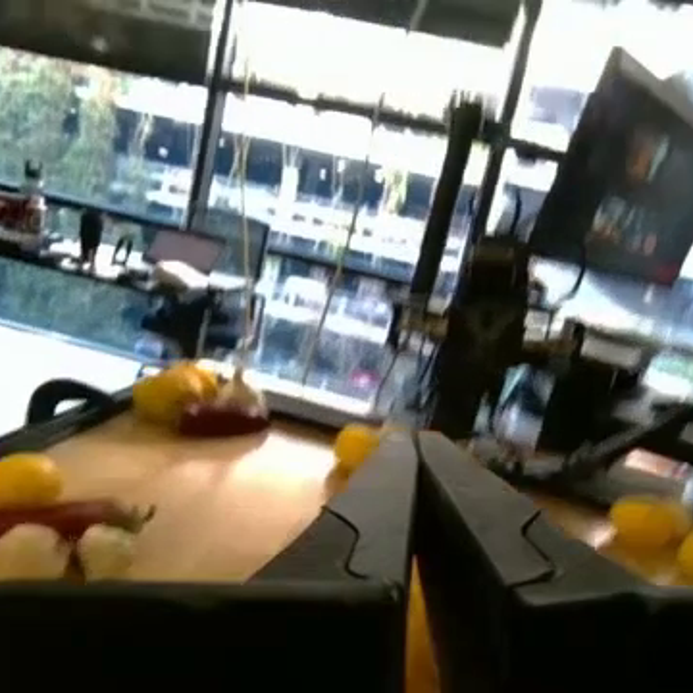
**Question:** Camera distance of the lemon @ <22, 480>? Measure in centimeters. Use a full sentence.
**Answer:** The distance between the lens and the lemon @ <22, 480> is 43.1 centimeters.

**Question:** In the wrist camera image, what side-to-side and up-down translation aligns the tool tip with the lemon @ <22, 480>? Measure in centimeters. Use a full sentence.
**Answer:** The in-plane displacement between the gripper axis and the lemon @ <22, 480> amounts to 24.2 centimeters left and 17.5 centimeters down.

